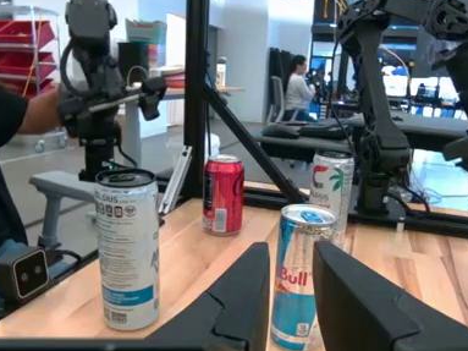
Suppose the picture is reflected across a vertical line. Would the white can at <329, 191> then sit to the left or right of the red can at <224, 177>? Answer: left
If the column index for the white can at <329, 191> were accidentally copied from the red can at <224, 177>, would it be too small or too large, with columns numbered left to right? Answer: too small
